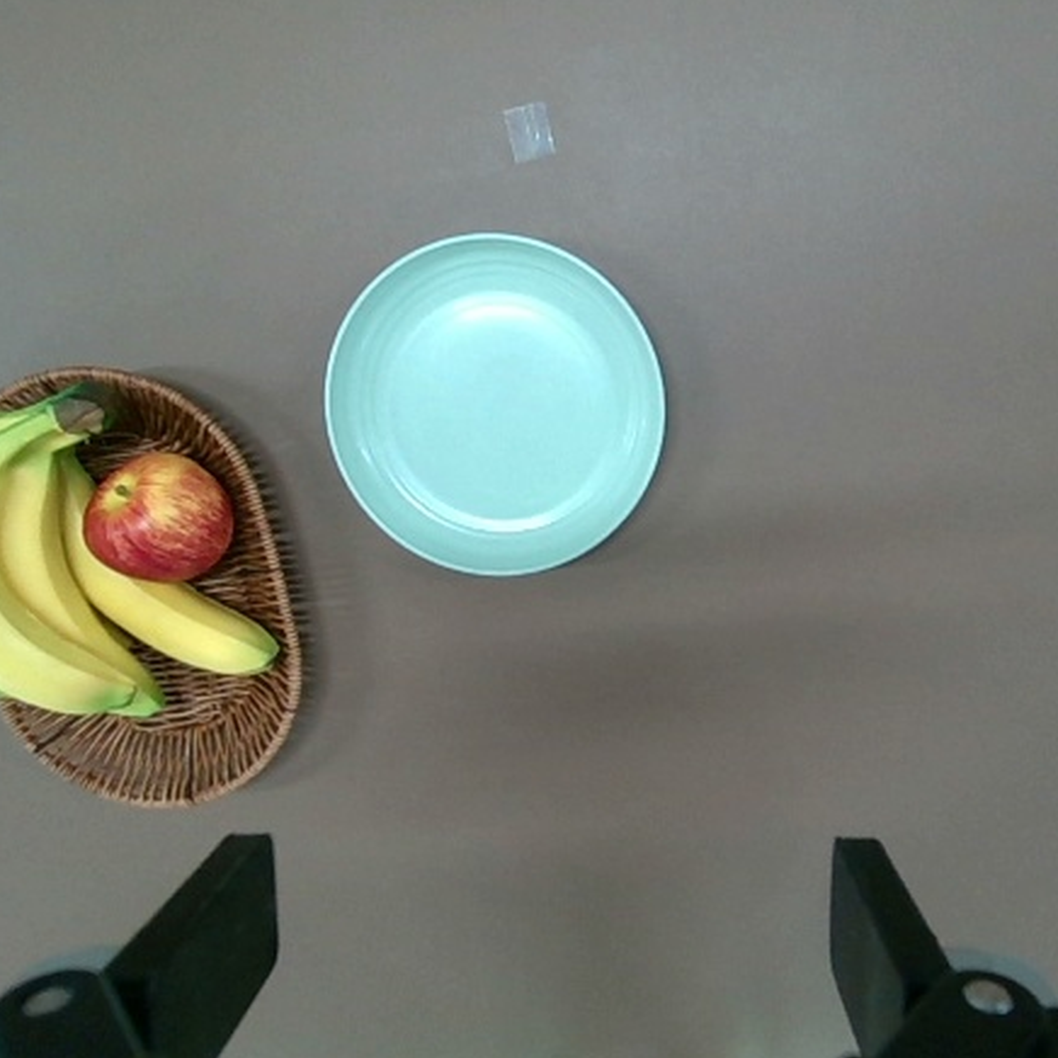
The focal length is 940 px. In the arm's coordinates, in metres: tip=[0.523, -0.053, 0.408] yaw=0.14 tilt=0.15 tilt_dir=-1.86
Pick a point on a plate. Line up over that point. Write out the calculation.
Plate: pixel (493, 391)
Going straight down, the gripper lands at: (640, 457)
Error right in the picture ≈ -0.088 m
Error up in the picture ≈ 0.038 m
Picture right, in the arm's axes = (cos(yaw), sin(yaw)) = (cos(0.14), sin(0.14)) = (0.990, 0.140)
Picture up, in the arm's axes = (-sin(yaw), cos(yaw)) = (-0.140, 0.990)
Move = error right × picture right + error up × picture up = -0.088 × (0.990, 0.140) + 0.038 × (-0.140, 0.990) = (-0.092, 0.025) m
Target = tip + move = (0.523, -0.053) + (-0.092, 0.025) = (0.431, -0.028) m
Distance to move = √((-0.092)² + 0.025²) = 0.095 m
Already lined up (within 0.02 m)? 0.095 ≥ 0.02, so no
